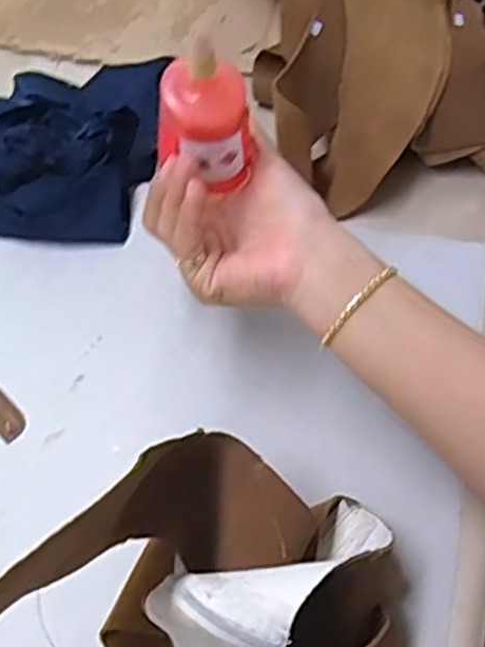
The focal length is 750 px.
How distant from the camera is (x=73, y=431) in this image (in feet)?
1.491

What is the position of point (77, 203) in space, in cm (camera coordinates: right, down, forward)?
(-10.6, -7.7, 50.4)

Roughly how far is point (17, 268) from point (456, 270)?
0.287m

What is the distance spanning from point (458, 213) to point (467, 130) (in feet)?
0.189

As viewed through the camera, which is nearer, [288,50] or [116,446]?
[116,446]

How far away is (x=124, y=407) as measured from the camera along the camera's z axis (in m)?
0.461

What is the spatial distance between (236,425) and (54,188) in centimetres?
19.7

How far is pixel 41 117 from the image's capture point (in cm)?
53.0

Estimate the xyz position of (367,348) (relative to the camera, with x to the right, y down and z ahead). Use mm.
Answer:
(66, 14, 389)

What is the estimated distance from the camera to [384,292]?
39.3 centimetres

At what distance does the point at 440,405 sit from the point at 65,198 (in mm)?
278

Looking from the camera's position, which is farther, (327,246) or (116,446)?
(116,446)

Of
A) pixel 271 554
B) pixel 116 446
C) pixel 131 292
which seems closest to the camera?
pixel 271 554

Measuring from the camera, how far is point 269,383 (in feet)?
1.505

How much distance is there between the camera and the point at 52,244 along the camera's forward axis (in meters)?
0.513

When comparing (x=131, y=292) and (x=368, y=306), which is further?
(x=131, y=292)

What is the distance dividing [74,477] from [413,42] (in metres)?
0.356

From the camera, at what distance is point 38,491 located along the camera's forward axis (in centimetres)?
43.9

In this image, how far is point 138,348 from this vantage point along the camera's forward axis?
47.8 centimetres

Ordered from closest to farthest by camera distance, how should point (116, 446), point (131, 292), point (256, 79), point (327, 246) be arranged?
point (327, 246) → point (116, 446) → point (131, 292) → point (256, 79)

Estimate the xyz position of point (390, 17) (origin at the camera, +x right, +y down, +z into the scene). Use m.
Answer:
(0.099, -0.201, 0.503)

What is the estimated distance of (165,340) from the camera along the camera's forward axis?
478mm

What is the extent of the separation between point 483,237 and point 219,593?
0.303m
